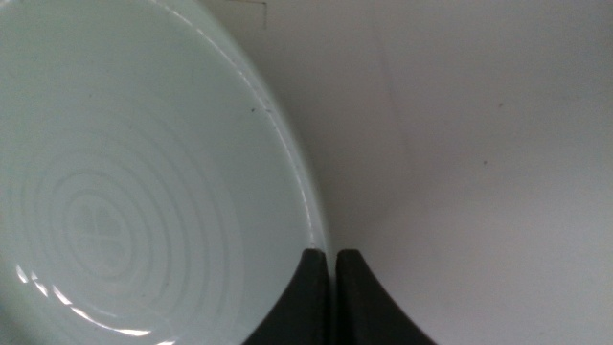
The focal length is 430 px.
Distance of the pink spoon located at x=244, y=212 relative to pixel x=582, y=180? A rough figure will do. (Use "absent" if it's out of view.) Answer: absent
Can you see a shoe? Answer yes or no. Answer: No.
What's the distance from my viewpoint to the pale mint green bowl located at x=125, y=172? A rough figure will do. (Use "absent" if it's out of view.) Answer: 16 cm.
